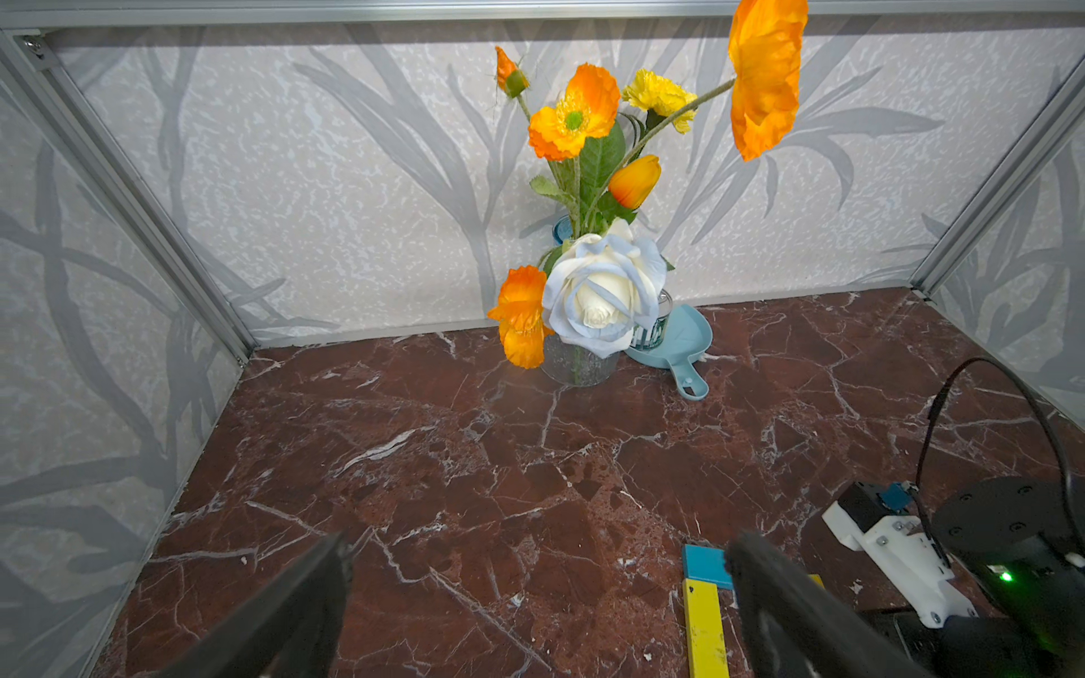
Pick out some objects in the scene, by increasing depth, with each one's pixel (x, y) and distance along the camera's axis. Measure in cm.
1. orange flower: [765, 44], 17.5 cm
2. orange flower: [512, 81], 22.7 cm
3. white rose: [595, 294], 23.0 cm
4. orange flower: [588, 107], 23.1 cm
5. orange flower: [523, 331], 27.6 cm
6. yellow flower: [630, 185], 31.1 cm
7. yellow block: [707, 652], 32.4 cm
8. yellow flower: [649, 91], 34.9 cm
9. blue block: [706, 564], 36.9 cm
10. clear glass vase: [567, 364], 51.9 cm
11. light blue dustpan: [688, 334], 58.9 cm

